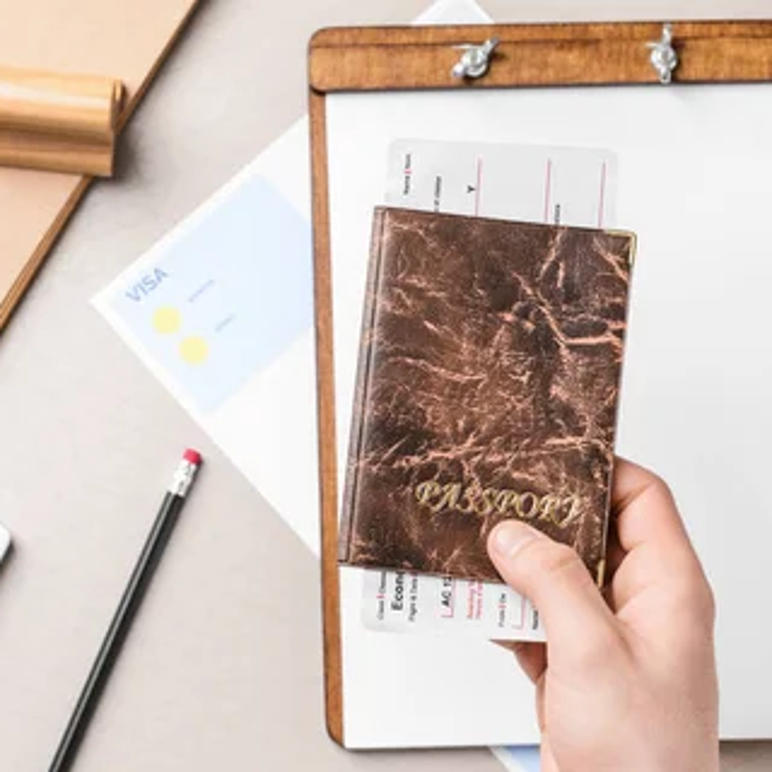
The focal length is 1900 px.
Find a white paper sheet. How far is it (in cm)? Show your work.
Location: (679, 384)
Edges: (640, 90), (727, 737)
Span in pixels = sqrt((727 - 640)^2 + (737 - 90)^2) = 653 px
True span: about 27.2 cm
Depth = focal length * true span / span in pixels = 1900 * 27.2 / 653 = 79.1 cm
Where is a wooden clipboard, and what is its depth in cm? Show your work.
Location: (503, 71)
Edges: (329, 729), (604, 27)
Span in pixels = sqrt((604 - 329)^2 + (729 - 27)^2) = 754 px
True span: about 31.5 cm
Depth = focal length * true span / span in pixels = 1900 * 31.5 / 754 = 79.4 cm
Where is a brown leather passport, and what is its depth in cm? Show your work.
Location: (486, 392)
Edges: (437, 570), (524, 227)
Span in pixels = sqrt((524 - 437)^2 + (570 - 227)^2) = 354 px
True span: about 13.2 cm
Depth = focal length * true span / span in pixels = 1900 * 13.2 / 354 = 70.8 cm
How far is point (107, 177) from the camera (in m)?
0.798
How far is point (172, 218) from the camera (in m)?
0.802
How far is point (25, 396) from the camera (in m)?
0.797
